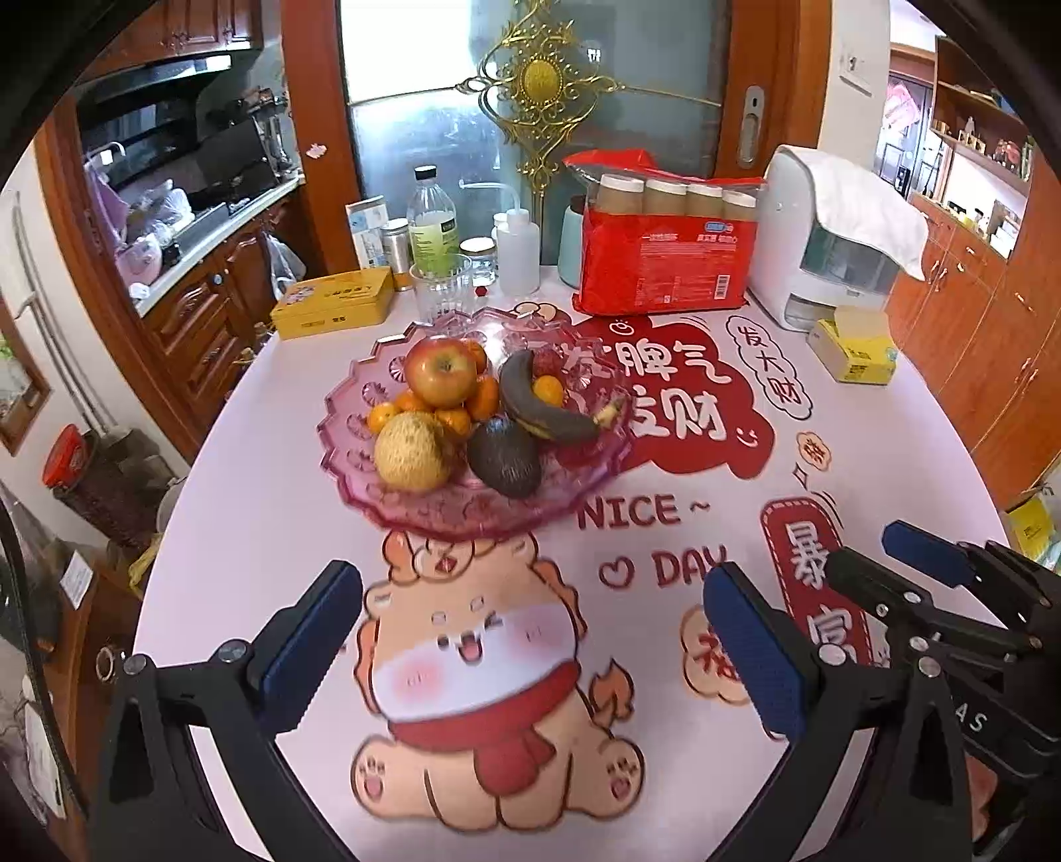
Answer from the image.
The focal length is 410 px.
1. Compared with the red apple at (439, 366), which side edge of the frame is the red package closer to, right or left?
Right.
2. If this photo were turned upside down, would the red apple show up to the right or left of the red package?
Right.
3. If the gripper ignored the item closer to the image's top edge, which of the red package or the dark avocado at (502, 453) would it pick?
The dark avocado.
